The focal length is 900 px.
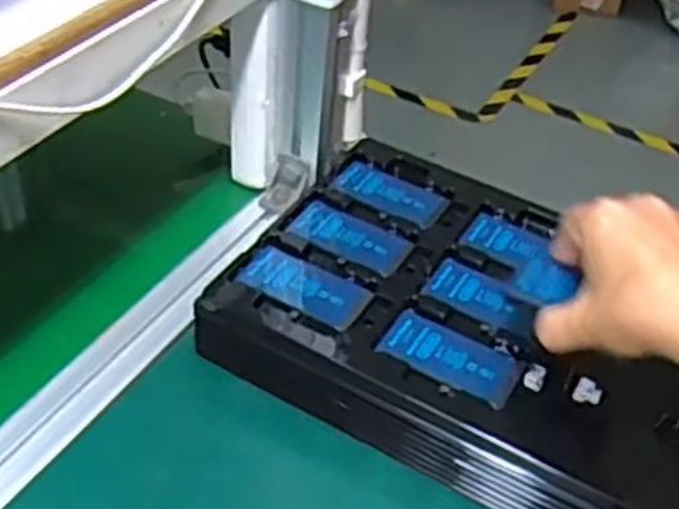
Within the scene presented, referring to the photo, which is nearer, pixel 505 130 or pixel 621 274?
pixel 621 274

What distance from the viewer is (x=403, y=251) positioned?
63.4 cm

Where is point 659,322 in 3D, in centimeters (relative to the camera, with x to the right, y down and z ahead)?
(15.8, 3.4, 44.7)

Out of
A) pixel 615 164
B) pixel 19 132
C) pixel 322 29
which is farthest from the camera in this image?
pixel 615 164

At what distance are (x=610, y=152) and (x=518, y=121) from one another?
0.764ft

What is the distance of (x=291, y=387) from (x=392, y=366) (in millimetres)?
69

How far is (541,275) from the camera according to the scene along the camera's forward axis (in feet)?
1.78

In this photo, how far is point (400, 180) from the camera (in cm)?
69.2

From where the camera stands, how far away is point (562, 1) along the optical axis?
2.81 meters

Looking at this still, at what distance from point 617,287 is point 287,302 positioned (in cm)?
21.0

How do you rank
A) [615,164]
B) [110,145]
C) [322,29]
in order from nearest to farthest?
[322,29] < [110,145] < [615,164]

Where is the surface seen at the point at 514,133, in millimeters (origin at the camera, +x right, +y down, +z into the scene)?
(433, -299, 2249)

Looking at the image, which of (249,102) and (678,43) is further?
(678,43)

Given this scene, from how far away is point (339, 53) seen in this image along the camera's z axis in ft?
2.27

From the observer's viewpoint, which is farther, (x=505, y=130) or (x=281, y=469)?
(x=505, y=130)

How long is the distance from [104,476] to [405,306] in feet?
0.72

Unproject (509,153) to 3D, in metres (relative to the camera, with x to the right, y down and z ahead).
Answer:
(0.420, -0.249, 2.244)

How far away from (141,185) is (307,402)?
1.839 feet

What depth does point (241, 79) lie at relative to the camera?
0.69 m

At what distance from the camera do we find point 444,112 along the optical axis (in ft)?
7.38

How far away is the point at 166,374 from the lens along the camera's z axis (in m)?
0.60

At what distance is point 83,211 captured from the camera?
102.5 cm

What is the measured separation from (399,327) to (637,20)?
242.8 cm
